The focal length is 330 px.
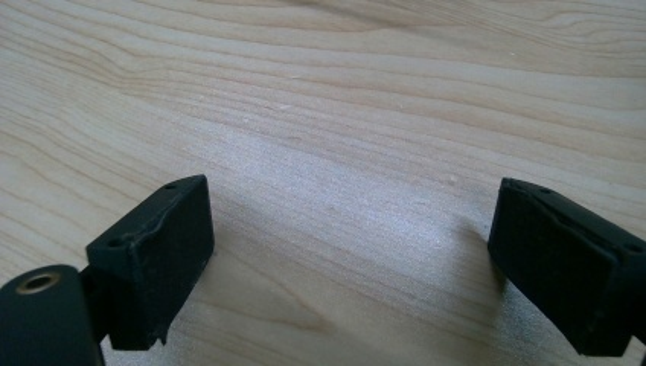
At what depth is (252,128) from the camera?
120mm

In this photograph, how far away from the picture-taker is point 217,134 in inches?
4.69

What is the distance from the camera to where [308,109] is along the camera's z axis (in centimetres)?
12.4

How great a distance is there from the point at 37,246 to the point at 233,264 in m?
0.06

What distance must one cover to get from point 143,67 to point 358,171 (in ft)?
0.32

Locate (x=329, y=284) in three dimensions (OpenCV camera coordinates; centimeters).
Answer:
(0.2, 2.9, 9.7)

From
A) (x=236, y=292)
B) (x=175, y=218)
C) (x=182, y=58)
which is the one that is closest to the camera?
(x=175, y=218)

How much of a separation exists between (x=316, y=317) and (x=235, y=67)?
0.326 feet

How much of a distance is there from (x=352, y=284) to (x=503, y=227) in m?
0.04

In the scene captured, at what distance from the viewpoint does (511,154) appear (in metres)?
0.12

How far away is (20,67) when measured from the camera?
13.3 centimetres

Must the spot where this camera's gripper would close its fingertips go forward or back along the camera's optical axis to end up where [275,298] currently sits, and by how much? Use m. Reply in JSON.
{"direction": "back", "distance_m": 0.017}

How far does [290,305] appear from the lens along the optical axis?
94 millimetres

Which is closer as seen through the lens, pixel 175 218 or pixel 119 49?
pixel 175 218

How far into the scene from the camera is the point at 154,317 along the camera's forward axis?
6.6 centimetres

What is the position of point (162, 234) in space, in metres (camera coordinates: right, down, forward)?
(-0.033, 0.010, 0.069)

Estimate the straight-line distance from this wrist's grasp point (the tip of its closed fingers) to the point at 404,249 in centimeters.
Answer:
2.3

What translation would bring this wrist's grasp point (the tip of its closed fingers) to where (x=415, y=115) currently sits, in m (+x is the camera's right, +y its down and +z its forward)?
(0.026, -0.034, 0.011)

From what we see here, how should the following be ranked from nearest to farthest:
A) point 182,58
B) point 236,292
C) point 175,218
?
point 175,218, point 236,292, point 182,58

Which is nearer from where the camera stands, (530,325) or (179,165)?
(530,325)

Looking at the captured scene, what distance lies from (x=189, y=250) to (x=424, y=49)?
11.9 centimetres

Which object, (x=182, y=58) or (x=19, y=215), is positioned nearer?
(x=19, y=215)

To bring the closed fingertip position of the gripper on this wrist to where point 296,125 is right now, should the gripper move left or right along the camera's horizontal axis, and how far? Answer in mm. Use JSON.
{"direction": "left", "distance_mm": 18}

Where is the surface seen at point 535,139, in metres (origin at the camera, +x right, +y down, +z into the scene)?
(0.077, -0.016, 0.118)

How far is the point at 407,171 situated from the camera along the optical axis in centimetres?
11.3

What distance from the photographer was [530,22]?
145 mm

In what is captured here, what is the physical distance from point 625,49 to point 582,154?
0.06 m
